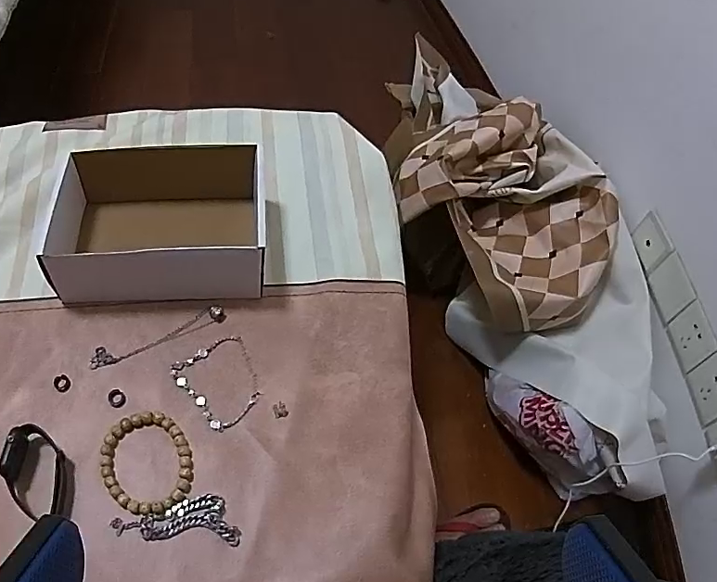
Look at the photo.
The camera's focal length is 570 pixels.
What's the camera depth reading for the spot at x=625, y=406?
Options: 3611 millimeters | 749 millimeters | 1645 millimeters | 7927 millimeters

749 millimeters

When you look at this photo, can you tell me which of the two, the spot at x=427, y=326 or the spot at x=594, y=549, is positioned farther away from the camera that took it?
Options: the spot at x=427, y=326 | the spot at x=594, y=549

the spot at x=427, y=326

quick q: the spot at x=139, y=10 under 700 millimeters from the cam?
Options: No | Yes

No

For my depth test, please say which of the spot at x=145, y=281 and the spot at x=96, y=113 is the farther object.
Options: the spot at x=96, y=113 | the spot at x=145, y=281

the spot at x=96, y=113

Estimate the distance from the camera to the spot at x=30, y=317.
Options: 436 millimeters | 290 millimeters | 657 millimeters | 192 millimeters

436 millimeters

Could you work out the distance between the spot at x=427, y=326 and the spot at x=30, y=317?
Options: 712 millimeters | 1416 millimeters

712 millimeters

Measure the straight-line distance from the spot at x=96, y=113 to the spot at x=625, y=406.
Options: 654 millimeters | 1272 millimeters

1272 millimeters

